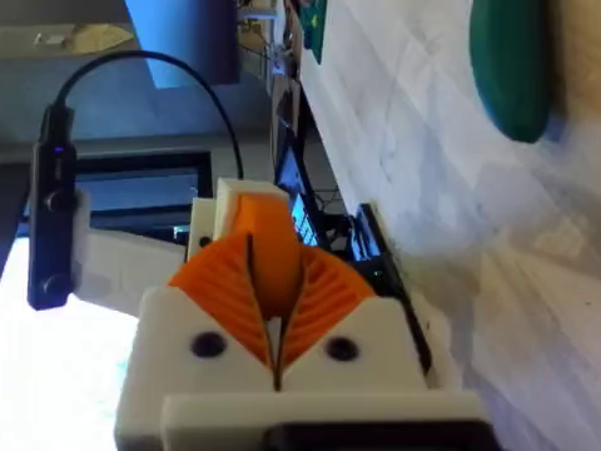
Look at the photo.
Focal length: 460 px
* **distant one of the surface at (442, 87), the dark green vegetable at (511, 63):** The surface at (442, 87)
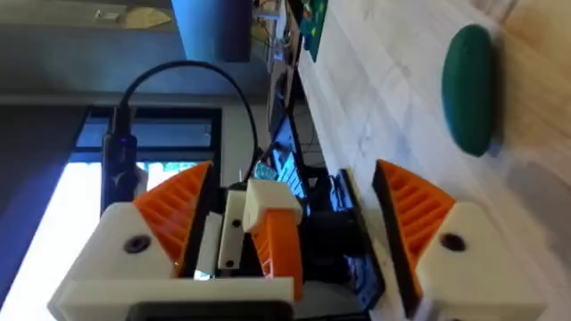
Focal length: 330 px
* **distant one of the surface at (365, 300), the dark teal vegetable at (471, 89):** The surface at (365, 300)
